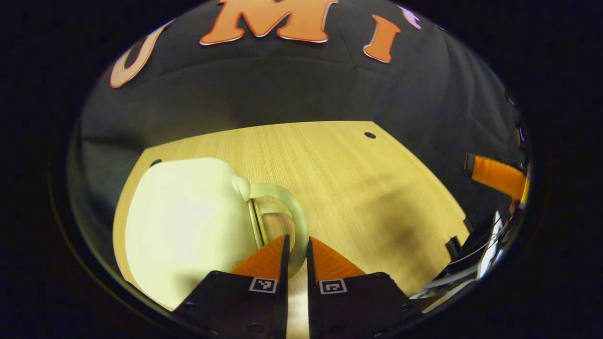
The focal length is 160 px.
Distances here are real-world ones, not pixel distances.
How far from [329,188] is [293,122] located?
1.278 feet

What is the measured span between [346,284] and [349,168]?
37.2 centimetres

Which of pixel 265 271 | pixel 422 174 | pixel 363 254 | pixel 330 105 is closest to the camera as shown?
pixel 265 271

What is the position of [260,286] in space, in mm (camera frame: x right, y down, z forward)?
(-22, 72, 58)

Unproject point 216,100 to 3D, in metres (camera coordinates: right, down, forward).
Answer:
(-0.282, -0.264, 0.411)

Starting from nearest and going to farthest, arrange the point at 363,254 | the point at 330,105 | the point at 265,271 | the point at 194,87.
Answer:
1. the point at 265,271
2. the point at 363,254
3. the point at 194,87
4. the point at 330,105

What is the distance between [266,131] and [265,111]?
9.0cm

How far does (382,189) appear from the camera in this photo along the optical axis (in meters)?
0.355

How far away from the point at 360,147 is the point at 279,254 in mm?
469

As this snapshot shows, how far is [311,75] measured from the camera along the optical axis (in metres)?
0.440

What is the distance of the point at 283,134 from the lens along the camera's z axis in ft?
1.709

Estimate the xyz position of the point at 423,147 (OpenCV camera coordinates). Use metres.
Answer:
(0.657, -0.137, 0.631)

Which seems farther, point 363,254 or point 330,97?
point 330,97

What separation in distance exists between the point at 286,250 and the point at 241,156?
1.242 feet

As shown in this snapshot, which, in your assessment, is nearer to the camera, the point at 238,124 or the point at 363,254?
the point at 363,254

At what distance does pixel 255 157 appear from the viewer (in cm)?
42.6

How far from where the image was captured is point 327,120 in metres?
0.655

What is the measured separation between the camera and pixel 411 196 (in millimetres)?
338

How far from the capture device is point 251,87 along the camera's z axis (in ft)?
1.371

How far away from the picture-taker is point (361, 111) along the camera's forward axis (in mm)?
620

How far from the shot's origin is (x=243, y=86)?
404 mm

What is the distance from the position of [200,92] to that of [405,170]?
72.1cm

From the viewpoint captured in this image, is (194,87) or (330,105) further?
(330,105)
